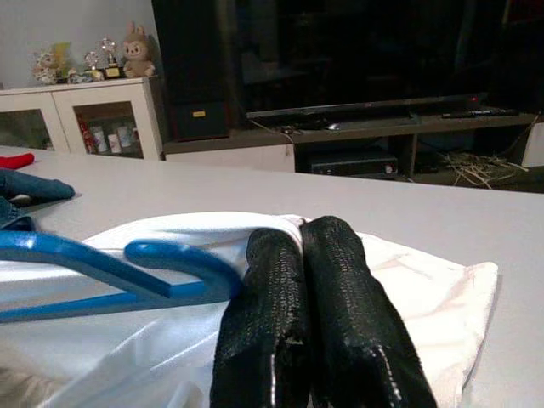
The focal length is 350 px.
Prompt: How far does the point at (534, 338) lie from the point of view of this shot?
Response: About 27.5 cm.

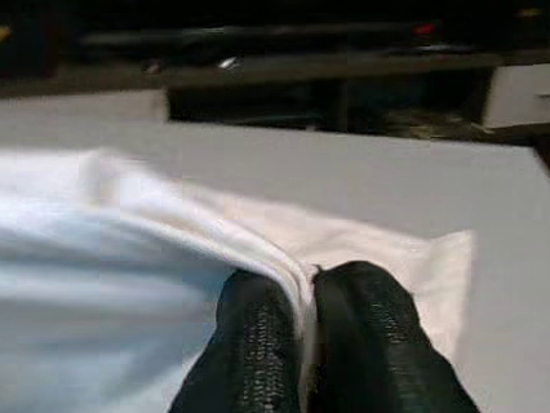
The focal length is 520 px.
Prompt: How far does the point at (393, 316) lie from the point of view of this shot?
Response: About 7.2 cm.

